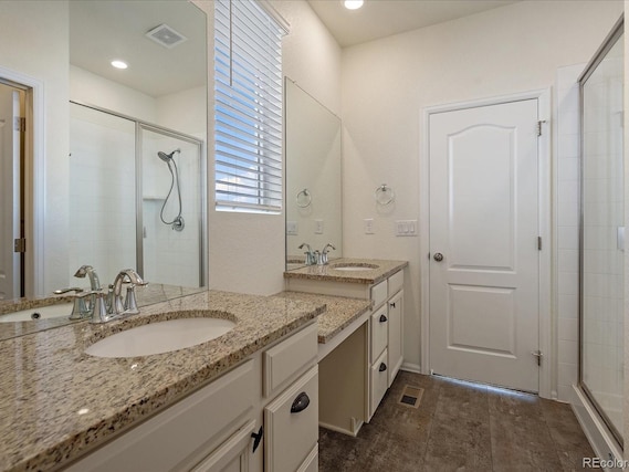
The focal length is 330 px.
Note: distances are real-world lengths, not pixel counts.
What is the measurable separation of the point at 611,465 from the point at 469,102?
7.34 feet

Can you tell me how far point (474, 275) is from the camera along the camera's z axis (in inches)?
96.9

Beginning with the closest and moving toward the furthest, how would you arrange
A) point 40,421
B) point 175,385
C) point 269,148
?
1. point 40,421
2. point 175,385
3. point 269,148

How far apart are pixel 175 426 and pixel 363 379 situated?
4.53 ft

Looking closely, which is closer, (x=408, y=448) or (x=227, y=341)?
(x=227, y=341)

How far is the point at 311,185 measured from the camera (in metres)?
2.38

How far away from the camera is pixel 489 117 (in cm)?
243

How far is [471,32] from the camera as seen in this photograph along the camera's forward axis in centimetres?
250

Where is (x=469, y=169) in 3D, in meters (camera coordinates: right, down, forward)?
(1.13, -0.49, 2.47)

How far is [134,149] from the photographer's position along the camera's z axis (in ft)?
3.66

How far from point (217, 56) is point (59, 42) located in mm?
710

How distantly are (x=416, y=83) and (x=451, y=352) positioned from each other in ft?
6.90

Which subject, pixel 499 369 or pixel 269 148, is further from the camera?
pixel 499 369

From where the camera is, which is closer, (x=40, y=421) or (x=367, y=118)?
(x=40, y=421)

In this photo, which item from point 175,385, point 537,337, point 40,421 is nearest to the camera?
point 40,421

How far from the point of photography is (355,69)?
9.39 feet

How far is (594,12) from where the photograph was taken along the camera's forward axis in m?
2.18

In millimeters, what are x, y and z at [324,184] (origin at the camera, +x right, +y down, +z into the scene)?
(73, -408, 2580)

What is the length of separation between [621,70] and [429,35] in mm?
1355

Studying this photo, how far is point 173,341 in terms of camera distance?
1004 millimetres

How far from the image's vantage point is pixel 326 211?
2596 millimetres

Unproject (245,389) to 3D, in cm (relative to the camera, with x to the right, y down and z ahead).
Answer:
(-16, 37, 78)

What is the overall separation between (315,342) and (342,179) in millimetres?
1980
